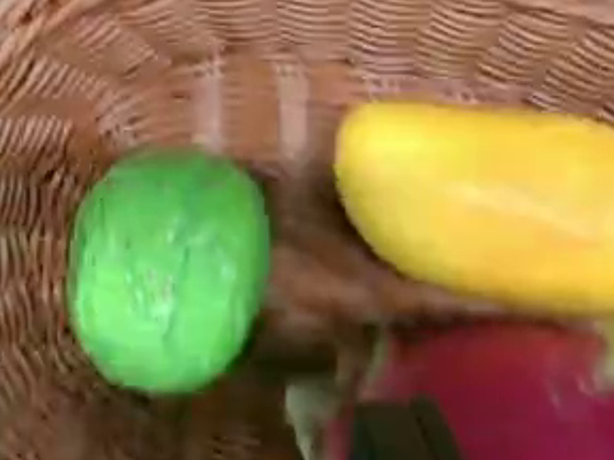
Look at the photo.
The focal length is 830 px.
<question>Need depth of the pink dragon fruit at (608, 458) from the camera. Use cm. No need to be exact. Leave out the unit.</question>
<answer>21</answer>
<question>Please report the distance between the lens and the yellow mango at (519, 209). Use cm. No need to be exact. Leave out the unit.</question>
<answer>25</answer>
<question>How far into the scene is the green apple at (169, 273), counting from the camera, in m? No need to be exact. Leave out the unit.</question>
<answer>0.24</answer>
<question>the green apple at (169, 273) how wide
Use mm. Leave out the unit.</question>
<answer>60</answer>
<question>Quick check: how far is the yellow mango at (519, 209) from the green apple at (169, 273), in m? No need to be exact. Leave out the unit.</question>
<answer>0.11</answer>
